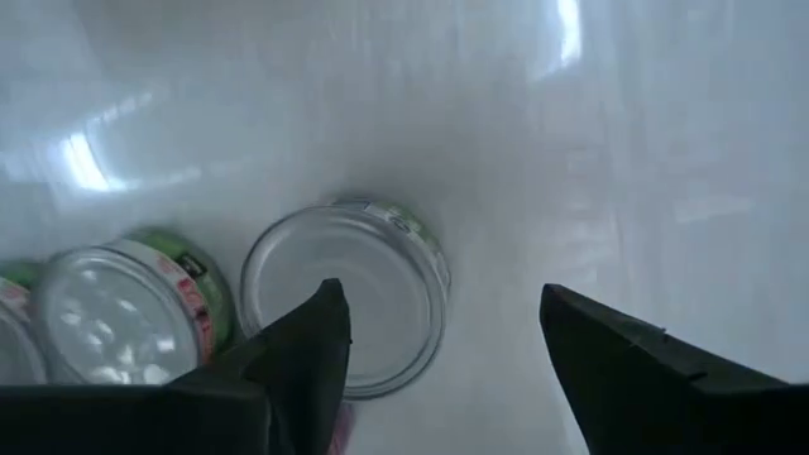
Would the gripper still be short of the silver-lidded can @ (133, 315) after advancing 9.9cm in the direction it points? Reply YES or NO.
NO
How should I move — left/right, up/down — so the gripper aims at the silver-lidded can @ (133, 315)?
13.7cm left; 4.5cm down
